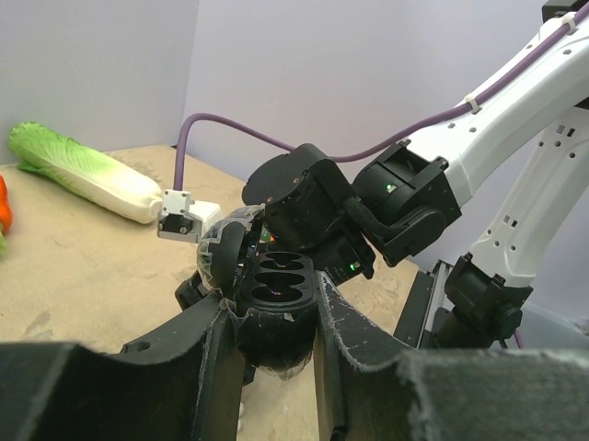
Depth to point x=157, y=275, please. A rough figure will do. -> 48 centimeters
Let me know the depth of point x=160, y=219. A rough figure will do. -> 29 centimeters
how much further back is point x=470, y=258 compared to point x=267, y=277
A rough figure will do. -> 32 centimeters
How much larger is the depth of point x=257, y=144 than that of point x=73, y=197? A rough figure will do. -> 29 centimeters
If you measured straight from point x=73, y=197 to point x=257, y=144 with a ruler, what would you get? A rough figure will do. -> 42 centimeters
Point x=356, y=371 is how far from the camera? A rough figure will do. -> 6 centimeters
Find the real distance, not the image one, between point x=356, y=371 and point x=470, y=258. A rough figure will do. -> 43 centimeters
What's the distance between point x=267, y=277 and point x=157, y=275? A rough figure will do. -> 40 centimeters
